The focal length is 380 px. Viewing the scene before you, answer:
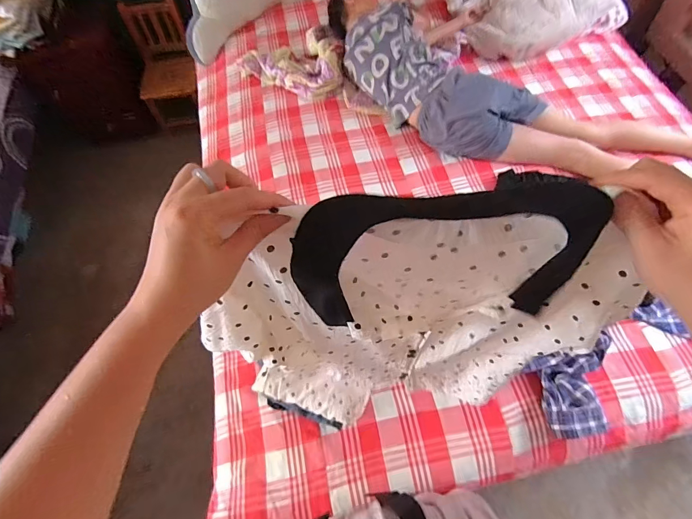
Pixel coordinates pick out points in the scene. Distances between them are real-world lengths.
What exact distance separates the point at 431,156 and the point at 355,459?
93.2 centimetres

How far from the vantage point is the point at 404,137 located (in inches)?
50.77

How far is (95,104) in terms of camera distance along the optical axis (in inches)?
68.48

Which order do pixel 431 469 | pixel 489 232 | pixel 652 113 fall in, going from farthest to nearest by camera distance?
pixel 652 113, pixel 431 469, pixel 489 232

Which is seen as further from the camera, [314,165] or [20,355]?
[20,355]

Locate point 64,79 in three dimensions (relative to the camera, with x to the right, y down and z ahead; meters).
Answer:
(-1.211, -0.773, 1.616)

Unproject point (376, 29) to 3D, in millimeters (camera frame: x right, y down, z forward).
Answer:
(103, -782, 1277)

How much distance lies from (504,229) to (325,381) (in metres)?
0.617

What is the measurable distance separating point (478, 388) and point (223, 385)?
0.671m

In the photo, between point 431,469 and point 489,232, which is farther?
point 431,469

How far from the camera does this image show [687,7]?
5.113ft

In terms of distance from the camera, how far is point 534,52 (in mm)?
1367

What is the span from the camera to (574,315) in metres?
0.418

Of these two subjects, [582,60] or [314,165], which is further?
[582,60]

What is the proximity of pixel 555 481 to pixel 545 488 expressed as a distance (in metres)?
0.042

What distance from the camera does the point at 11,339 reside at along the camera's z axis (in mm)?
1553

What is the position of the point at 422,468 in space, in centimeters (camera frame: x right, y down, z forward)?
(17.2, 46.7, 84.2)

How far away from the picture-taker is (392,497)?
20.04 inches

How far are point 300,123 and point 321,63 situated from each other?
23.4 cm

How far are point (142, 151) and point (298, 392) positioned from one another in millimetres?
1700

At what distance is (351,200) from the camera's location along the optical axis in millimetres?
296

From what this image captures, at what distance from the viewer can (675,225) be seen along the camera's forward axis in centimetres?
27.0

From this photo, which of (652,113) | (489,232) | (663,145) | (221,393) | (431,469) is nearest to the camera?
(489,232)
